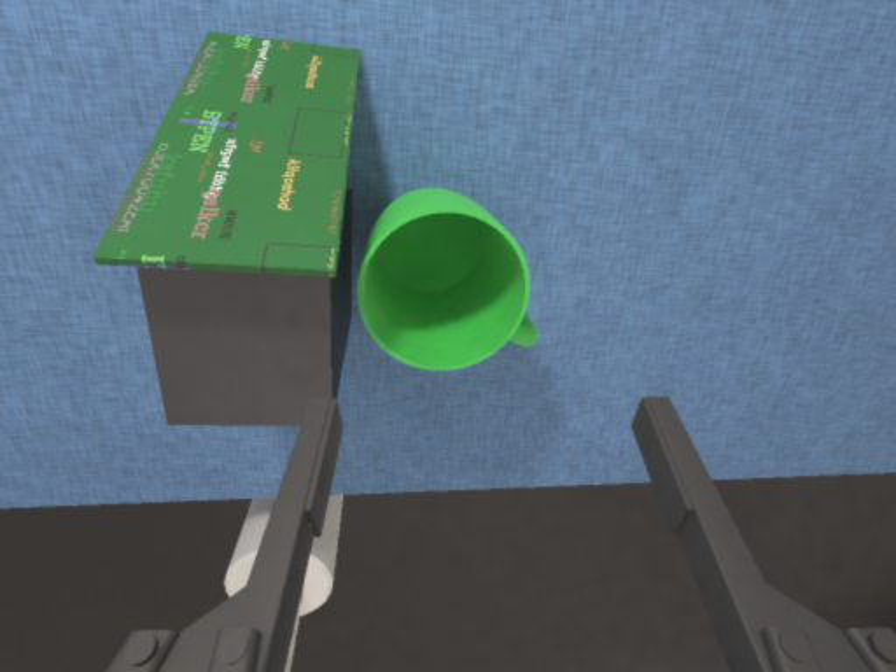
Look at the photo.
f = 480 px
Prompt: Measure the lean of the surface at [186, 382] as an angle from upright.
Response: Approx. 90 deg

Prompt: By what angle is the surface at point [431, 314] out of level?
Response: Approx. 85 deg

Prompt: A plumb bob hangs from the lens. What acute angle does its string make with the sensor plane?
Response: Approx. 63 deg

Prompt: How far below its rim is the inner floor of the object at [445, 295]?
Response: Approx. 9.4 centimeters

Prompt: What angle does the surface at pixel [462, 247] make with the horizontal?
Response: Approx. 0 deg

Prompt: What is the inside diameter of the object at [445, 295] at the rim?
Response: Approx. 7.8 centimeters

